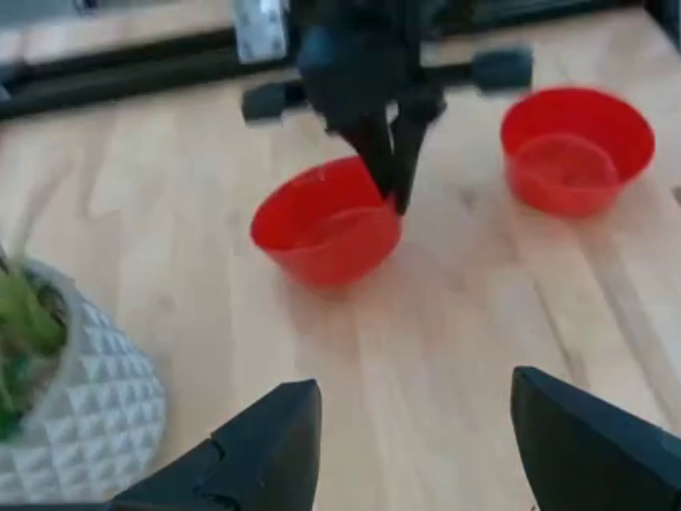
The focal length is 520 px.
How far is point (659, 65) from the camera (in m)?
0.51
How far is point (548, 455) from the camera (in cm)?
8.8
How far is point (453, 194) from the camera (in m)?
0.45
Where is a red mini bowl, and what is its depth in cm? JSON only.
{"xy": [578, 142], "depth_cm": 46.5}
